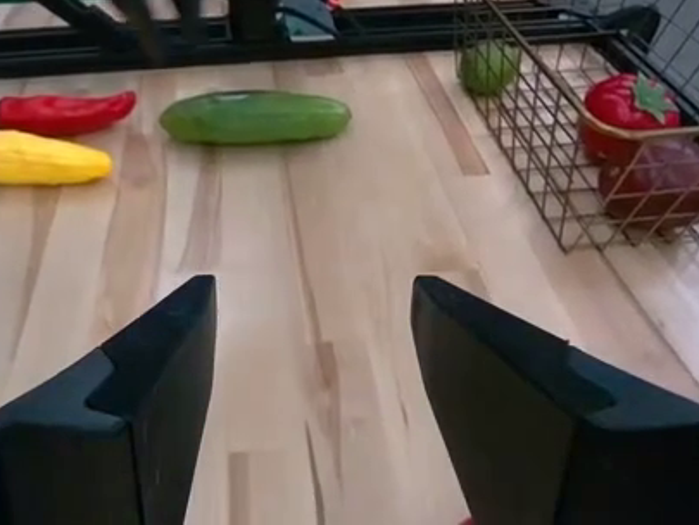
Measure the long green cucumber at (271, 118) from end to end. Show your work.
Physical size ≈ 16.5 cm
Endpoints: (159, 118), (351, 118)
Size in the image = 351 − 159 = 192 px
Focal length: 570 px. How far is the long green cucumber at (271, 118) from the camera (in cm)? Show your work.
Distance = focal length × physical size ÷ size in the image = 570 × 16.5 ÷ 192 = 49.0 cm
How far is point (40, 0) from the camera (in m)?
0.539
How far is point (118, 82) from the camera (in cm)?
57.5
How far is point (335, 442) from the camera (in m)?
0.304
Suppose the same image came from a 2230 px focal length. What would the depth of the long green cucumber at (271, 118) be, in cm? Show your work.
Distance = focal length × physical size ÷ size in the image = 2230 × 16.5 ÷ 192 = 191.6 cm
